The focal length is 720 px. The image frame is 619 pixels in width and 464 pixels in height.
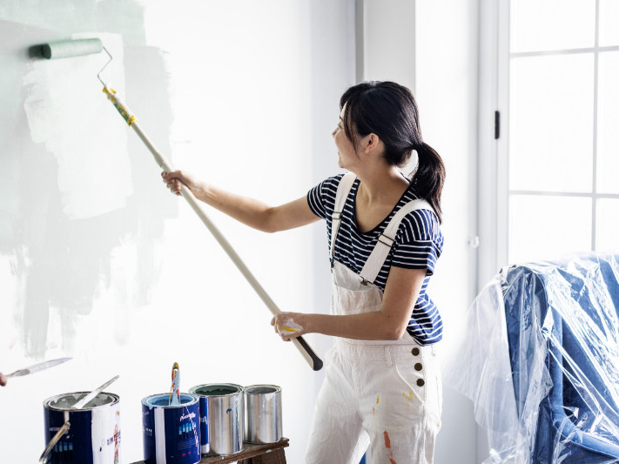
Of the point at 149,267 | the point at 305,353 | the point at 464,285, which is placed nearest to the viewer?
the point at 305,353

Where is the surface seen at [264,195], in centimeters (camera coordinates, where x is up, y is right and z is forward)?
(10, -13, 206)

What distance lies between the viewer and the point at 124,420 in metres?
1.71

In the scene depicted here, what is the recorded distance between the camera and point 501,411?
1.86 m

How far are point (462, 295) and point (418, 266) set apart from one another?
112cm

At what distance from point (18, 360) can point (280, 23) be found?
1157 mm

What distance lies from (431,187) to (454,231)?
3.06 ft

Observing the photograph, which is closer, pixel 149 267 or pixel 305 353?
pixel 305 353

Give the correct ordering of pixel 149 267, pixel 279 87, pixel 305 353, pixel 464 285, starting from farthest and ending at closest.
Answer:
pixel 464 285
pixel 279 87
pixel 149 267
pixel 305 353

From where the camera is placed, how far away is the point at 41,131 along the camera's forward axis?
1517 millimetres

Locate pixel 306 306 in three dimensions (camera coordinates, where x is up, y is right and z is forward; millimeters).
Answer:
(-231, -8, 2231)

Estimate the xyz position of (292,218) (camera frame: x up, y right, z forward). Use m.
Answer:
(0.03, -0.04, 1.73)

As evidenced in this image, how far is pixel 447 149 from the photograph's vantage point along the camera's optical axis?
2.35 m

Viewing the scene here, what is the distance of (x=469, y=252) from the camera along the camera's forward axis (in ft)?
8.17

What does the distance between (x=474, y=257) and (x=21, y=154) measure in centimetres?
157

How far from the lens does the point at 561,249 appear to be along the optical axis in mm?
2389

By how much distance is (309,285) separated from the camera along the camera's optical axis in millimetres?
2234

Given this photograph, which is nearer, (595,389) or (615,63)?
(595,389)

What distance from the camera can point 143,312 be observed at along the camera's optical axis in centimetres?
174

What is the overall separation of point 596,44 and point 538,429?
1231mm

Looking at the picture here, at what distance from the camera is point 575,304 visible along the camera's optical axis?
1866mm

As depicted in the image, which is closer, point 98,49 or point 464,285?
point 98,49

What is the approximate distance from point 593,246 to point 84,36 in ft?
5.40
